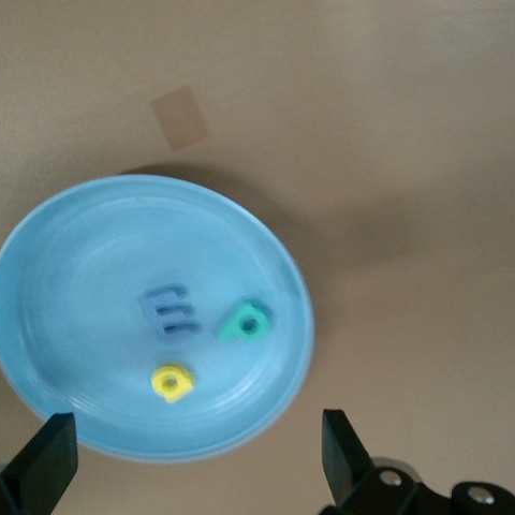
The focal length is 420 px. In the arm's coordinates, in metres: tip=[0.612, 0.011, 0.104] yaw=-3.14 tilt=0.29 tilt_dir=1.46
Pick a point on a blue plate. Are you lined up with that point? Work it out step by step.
Blue plate: pixel (54, 322)
Going straight down, the gripper lands at: (216, 297)
Offset right in the picture ≈ -0.106 m
Offset up in the picture ≈ -0.016 m
Picture right, in the arm's axes = (cos(yaw), sin(yaw)) = (cos(-3.14), sin(-3.14)) = (-1.000, -0.002)
Picture up, in the arm's axes = (-sin(yaw), cos(yaw)) = (0.002, -1.000)
Move = offset right × picture right + offset up × picture up = -0.106 × (-1.000, -0.002) + (-0.016) × (0.002, -1.000) = (0.106, 0.016) m
Goal = tip + move = (0.612, 0.011) + (0.106, 0.016) = (0.718, 0.027) m
Length of the move = √(0.106² + 0.016²) = 0.107 m
Lined up (within 0.02 m)? 0.107 ≥ 0.02, so no
